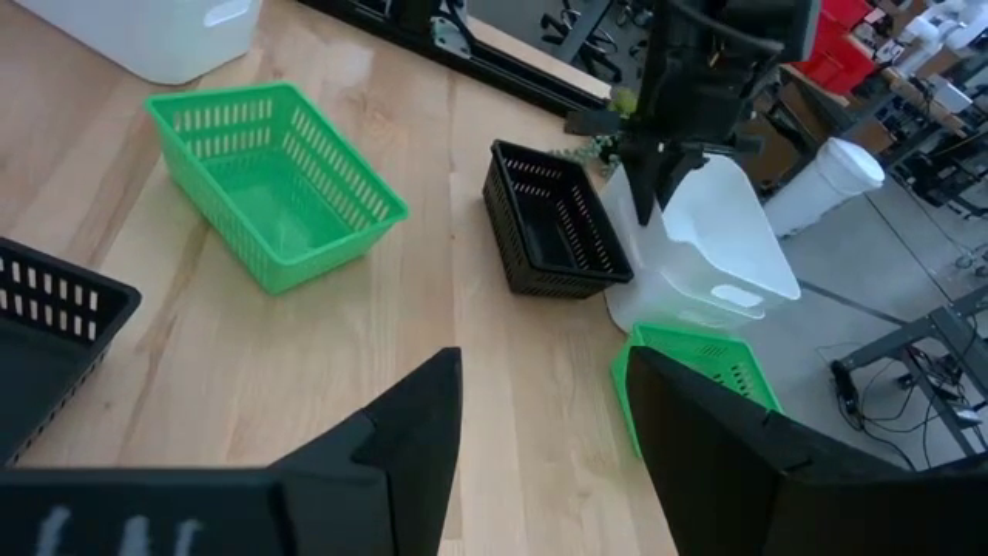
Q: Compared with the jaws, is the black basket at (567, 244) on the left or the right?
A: right
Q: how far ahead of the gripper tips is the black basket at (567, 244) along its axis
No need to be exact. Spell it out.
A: forty centimetres
